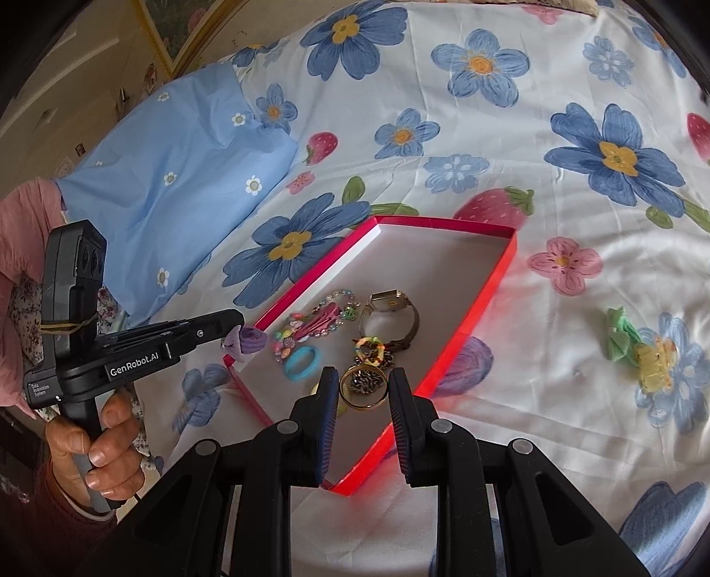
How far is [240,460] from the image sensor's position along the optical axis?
67 millimetres

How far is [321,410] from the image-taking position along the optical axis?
0.09 m

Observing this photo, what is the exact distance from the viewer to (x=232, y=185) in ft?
1.90

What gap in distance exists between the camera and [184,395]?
11.72 inches

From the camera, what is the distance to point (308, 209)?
0.52 meters

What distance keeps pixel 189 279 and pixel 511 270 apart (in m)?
0.60

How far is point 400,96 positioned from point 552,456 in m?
0.61

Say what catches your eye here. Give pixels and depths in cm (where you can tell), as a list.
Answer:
- light blue pillow [168,177]: 59.6 cm
- blue ring [301,361]
- gold ring [363,390]

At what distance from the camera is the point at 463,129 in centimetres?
41.6

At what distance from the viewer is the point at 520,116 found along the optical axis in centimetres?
34.5

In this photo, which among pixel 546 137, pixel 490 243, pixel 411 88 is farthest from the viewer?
pixel 411 88

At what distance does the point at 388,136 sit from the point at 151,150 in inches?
26.51

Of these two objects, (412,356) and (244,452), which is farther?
(412,356)

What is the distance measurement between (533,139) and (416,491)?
533 millimetres

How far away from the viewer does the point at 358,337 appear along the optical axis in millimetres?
265

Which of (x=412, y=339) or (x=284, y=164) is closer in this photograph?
(x=412, y=339)

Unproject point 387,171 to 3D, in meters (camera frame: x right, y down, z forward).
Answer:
(0.052, -0.248, 0.469)

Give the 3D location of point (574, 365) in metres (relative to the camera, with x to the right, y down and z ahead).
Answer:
(0.161, 0.046, 0.155)
